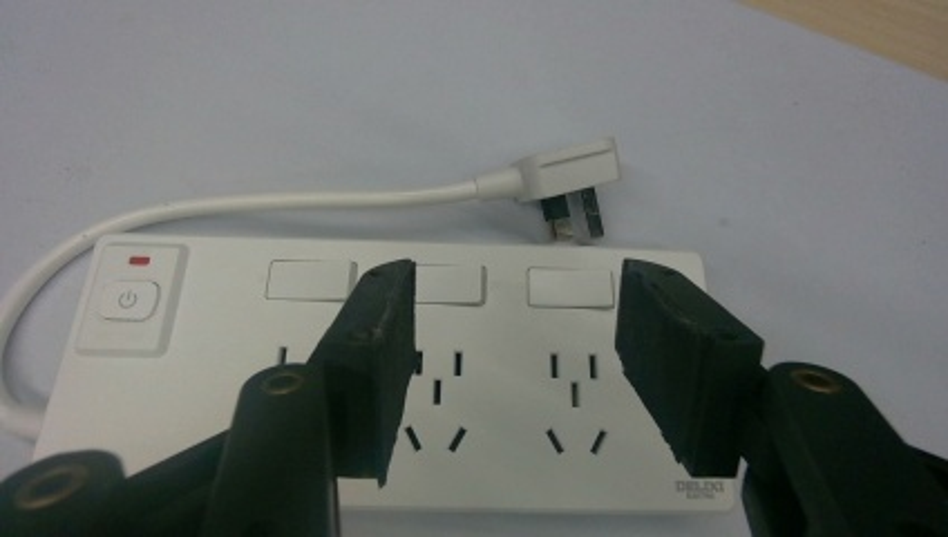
### From the camera's view, which side of the white power strip should you push, right or left, to slide it toward the power button at 130,296?
right

### Would it be false to say the white power strip is to the right of the power button at 130,296 from the camera's view?
no

### Which of the power button at 130,296 or the white power strip would a wiper moving downward from the image's top border reach sooner?
the power button

